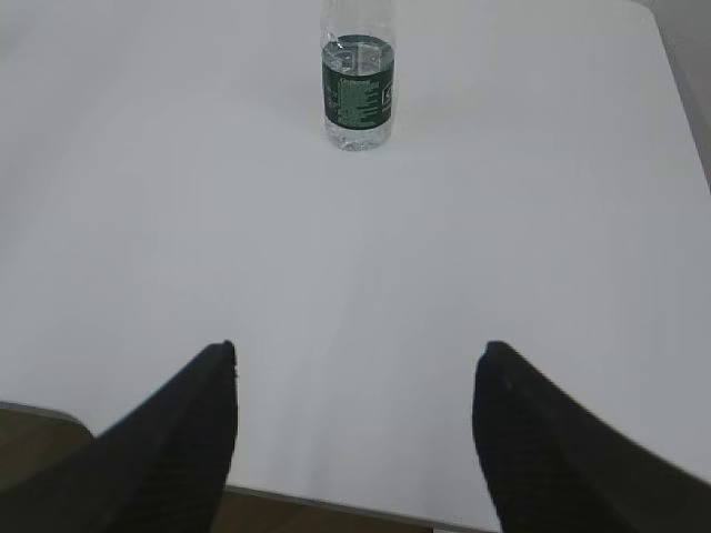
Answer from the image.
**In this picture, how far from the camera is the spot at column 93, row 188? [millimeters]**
456 millimeters or so.

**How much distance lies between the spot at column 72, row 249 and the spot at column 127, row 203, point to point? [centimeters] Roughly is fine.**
That's roughly 6 centimeters.

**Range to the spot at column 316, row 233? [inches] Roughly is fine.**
Maybe 17 inches.

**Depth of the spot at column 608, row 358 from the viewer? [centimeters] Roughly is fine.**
Approximately 37 centimeters.

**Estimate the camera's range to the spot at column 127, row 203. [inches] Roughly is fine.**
It's roughly 18 inches from the lens.

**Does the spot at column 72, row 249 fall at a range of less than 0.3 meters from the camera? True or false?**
False

